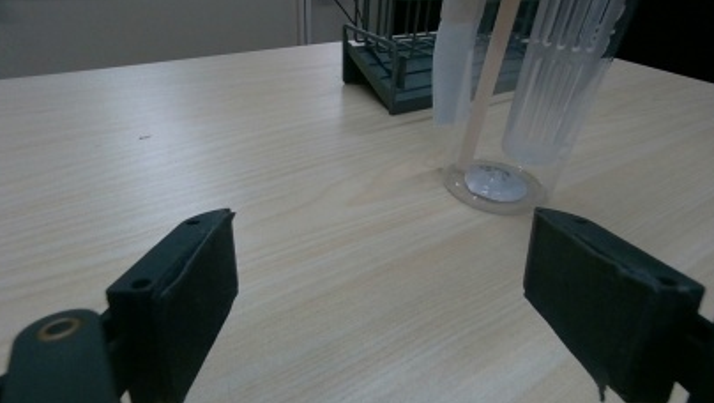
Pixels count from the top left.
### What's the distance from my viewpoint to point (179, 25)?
1456 mm

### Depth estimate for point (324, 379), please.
148 mm

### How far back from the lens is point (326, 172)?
271 mm

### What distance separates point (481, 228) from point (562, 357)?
85 mm

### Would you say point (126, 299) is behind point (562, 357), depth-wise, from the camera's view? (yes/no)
no

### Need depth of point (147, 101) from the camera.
359 mm

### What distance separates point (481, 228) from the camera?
230 mm

